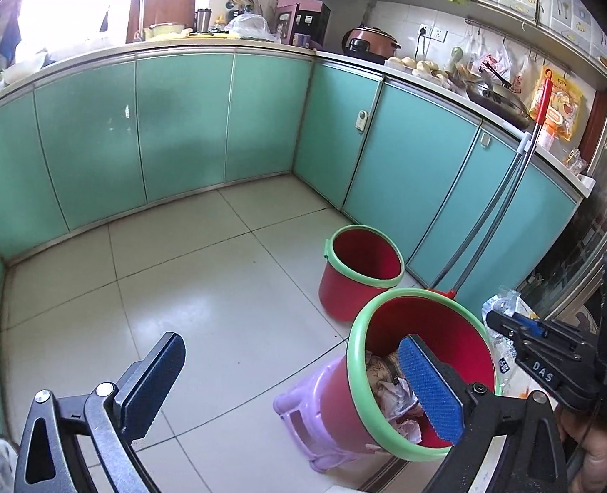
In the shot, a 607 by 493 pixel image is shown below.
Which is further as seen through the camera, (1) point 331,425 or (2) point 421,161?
(2) point 421,161

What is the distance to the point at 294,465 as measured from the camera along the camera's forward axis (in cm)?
47.4

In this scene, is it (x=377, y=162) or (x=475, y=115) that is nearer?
(x=475, y=115)

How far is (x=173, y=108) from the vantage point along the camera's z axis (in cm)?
80.6

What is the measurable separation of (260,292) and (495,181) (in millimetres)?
893

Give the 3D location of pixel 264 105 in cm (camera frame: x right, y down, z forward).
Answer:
(-17.4, -67.0, 107.2)

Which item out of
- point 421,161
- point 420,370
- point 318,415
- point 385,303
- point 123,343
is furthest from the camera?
point 421,161

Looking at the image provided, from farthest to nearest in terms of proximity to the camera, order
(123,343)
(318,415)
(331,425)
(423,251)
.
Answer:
(423,251)
(123,343)
(318,415)
(331,425)

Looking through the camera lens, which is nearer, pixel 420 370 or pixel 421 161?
pixel 420 370

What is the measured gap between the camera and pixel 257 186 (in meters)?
1.344

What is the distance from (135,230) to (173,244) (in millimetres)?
217

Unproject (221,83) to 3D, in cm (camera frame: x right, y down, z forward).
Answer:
(-32.8, -68.0, 86.1)

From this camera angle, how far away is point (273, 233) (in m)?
1.097

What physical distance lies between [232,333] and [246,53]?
1.077 m

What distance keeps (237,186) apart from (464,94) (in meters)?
1.200

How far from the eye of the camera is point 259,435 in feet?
1.709

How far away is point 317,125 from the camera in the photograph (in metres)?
1.185

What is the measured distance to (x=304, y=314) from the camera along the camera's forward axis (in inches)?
32.77

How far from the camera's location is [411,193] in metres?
0.932

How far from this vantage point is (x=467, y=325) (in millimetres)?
326

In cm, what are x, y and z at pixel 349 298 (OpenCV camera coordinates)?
(13.8, 15.2, 73.6)

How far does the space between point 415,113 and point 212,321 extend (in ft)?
3.321

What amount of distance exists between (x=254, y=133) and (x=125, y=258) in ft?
2.686
